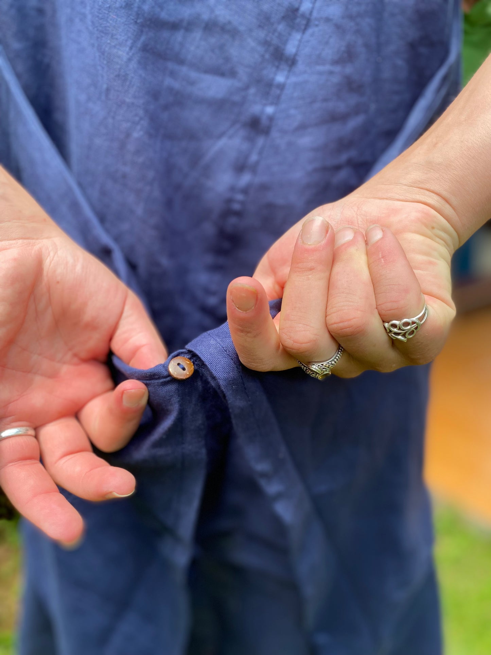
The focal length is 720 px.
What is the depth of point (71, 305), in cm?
36.6
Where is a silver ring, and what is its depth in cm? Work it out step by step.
Location: (406, 326)
Edges: (388, 334), (427, 315)
Apparent size = √((427 − 388)² + (334 − 315)²) = 43 px
Physical size ≈ 1.9 cm
Distance from the camera = focal length × physical size ÷ apparent size = 720 × 1.9 ÷ 43 = 31.8 cm
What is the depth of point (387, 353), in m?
0.326
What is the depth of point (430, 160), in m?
0.334
